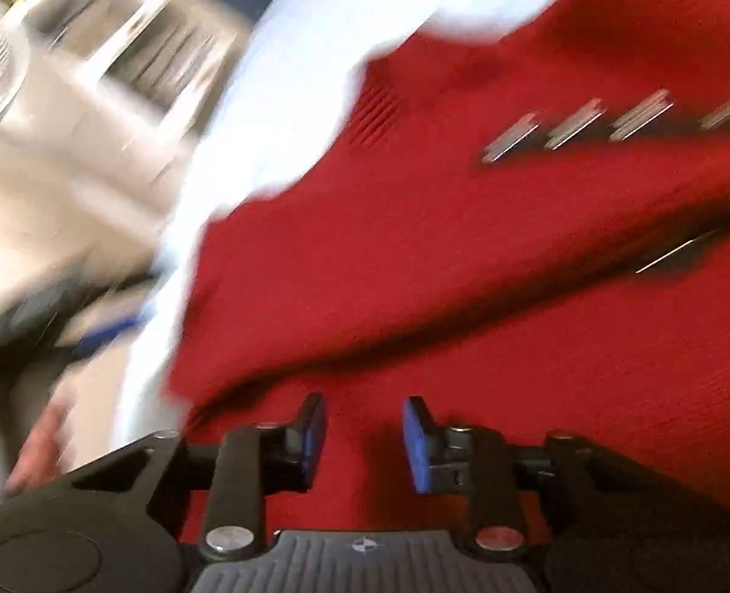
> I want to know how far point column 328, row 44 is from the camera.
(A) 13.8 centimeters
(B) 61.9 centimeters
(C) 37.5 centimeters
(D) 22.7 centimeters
B
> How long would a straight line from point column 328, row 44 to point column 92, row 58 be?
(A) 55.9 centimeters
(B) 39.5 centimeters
A
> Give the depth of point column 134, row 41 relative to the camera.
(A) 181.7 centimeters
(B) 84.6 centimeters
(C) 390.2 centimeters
B
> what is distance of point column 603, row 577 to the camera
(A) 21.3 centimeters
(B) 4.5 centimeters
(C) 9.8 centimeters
B
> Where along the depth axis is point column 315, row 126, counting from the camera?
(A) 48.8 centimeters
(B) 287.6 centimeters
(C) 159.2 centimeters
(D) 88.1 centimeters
A
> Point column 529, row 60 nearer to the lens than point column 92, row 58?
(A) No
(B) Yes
B
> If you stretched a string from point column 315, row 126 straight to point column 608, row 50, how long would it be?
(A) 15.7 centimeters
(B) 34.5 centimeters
B
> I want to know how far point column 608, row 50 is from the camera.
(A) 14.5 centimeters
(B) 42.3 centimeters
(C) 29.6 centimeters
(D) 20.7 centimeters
D
